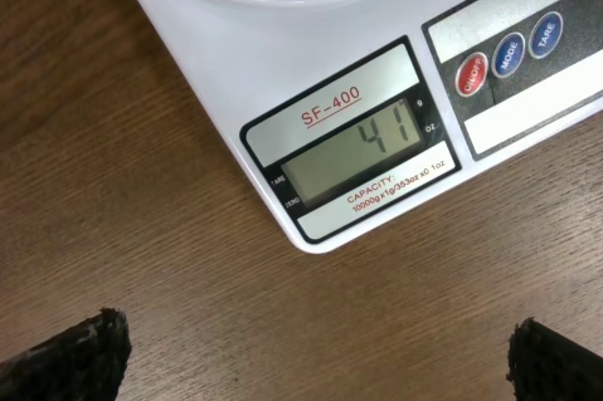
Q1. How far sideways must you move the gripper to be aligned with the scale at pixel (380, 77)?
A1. right 0.020 m

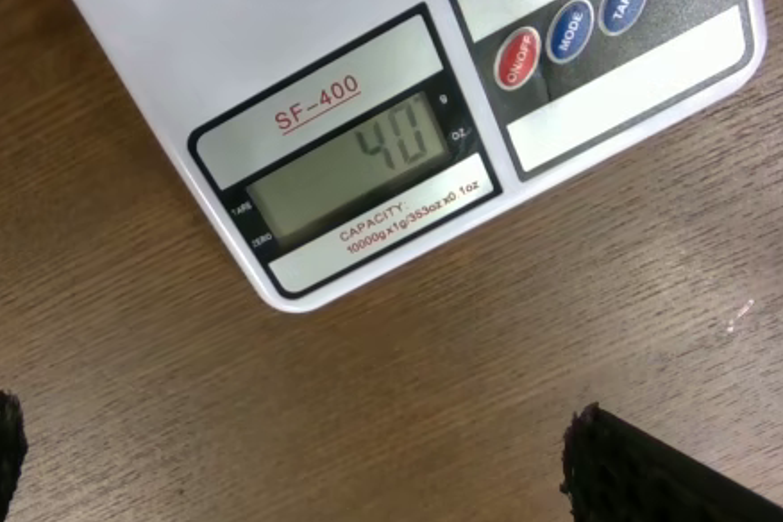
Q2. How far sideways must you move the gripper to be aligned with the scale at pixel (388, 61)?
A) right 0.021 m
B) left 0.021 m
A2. A) right 0.021 m

